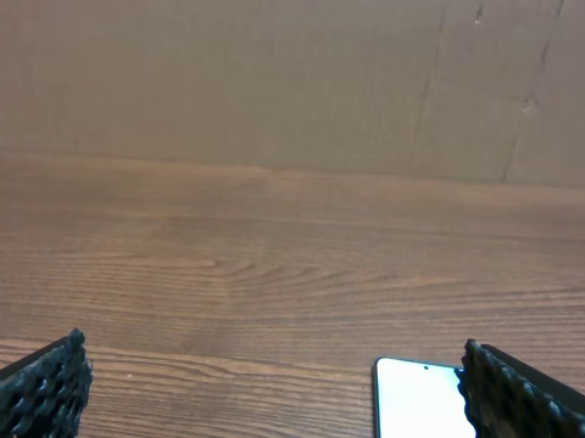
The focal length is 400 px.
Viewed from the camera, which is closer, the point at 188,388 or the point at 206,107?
the point at 188,388

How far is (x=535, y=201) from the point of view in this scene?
1.861ft

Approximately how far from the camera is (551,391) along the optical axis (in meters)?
0.071

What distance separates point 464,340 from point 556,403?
288mm

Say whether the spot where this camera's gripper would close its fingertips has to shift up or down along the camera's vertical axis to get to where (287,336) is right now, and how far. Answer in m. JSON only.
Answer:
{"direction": "down", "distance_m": 0.062}

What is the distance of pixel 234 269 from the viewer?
15.47 inches

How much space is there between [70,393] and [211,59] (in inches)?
21.32

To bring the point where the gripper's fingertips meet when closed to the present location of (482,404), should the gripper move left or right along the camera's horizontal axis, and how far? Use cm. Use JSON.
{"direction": "right", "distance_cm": 4.8}

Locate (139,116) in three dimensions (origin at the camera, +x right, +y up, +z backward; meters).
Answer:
(-0.234, 0.157, -0.596)

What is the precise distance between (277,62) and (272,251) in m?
0.284

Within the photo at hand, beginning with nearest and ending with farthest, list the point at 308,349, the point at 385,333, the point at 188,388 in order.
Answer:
1. the point at 188,388
2. the point at 308,349
3. the point at 385,333

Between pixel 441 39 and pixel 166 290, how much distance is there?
0.471 meters

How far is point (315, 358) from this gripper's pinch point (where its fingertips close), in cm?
22.2

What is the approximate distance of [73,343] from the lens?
8.7 cm

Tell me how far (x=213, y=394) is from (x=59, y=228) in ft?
0.960

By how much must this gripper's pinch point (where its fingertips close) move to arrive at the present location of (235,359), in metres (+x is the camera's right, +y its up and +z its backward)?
(-0.039, -0.073, -0.203)

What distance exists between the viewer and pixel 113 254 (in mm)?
403

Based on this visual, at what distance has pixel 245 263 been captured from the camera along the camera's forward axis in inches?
15.91

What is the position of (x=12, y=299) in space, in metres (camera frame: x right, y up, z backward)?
(-0.246, -0.071, -0.337)

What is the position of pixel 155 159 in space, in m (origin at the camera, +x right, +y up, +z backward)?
(-0.219, 0.094, -0.624)

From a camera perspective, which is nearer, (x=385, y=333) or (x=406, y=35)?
(x=385, y=333)

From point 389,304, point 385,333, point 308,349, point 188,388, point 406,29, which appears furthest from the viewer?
point 406,29

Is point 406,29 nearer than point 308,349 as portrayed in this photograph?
No

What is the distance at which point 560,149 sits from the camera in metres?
0.594

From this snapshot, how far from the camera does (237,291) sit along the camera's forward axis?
36.6 cm

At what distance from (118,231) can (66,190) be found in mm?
141

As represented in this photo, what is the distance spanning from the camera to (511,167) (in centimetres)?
61.0
